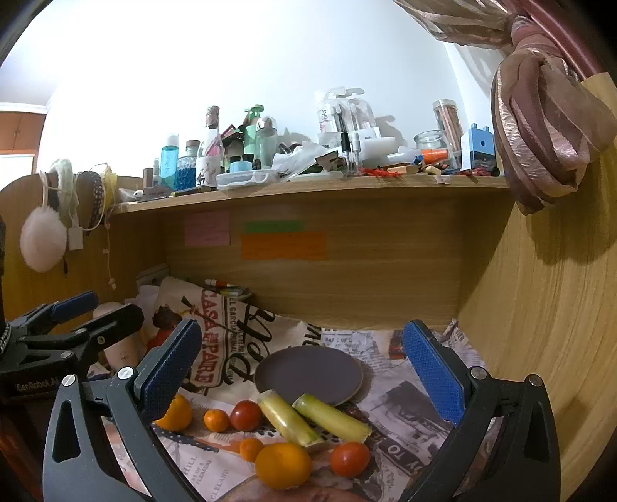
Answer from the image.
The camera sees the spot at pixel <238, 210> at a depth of 54.9 cm.
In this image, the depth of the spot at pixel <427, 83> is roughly 40.3 cm.
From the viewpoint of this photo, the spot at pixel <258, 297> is 57.4 cm away.
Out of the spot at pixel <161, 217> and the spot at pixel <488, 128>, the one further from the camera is the spot at pixel <161, 217>.
